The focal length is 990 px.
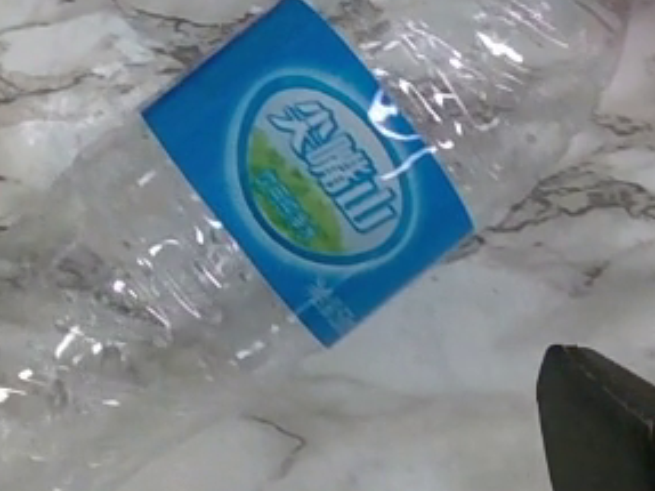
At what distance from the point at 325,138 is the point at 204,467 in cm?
10.4

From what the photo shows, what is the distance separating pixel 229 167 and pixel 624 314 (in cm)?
11.8

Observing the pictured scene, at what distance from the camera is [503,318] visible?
247 mm

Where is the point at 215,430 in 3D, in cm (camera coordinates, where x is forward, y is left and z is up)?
(24.6, 2.8, -4.6)

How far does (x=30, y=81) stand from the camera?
0.769 feet

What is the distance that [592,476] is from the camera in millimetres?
129

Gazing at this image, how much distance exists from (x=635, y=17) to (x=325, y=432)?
0.415 ft

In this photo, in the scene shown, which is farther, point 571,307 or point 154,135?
point 571,307

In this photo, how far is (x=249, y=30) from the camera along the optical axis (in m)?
0.193

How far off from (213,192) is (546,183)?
0.321ft

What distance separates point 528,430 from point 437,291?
43 mm

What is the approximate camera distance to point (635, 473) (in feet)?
0.370

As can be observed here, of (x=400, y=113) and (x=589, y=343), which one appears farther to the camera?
(x=589, y=343)

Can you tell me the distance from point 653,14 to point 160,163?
12.8 centimetres

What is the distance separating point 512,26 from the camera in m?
0.208

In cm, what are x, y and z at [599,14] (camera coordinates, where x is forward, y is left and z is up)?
(21.4, -5.8, 5.0)

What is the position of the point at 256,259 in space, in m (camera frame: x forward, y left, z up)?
(0.181, 0.013, -0.002)

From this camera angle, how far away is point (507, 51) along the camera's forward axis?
20.8 centimetres

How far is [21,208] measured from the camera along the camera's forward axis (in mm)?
238

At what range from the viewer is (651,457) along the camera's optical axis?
109 millimetres
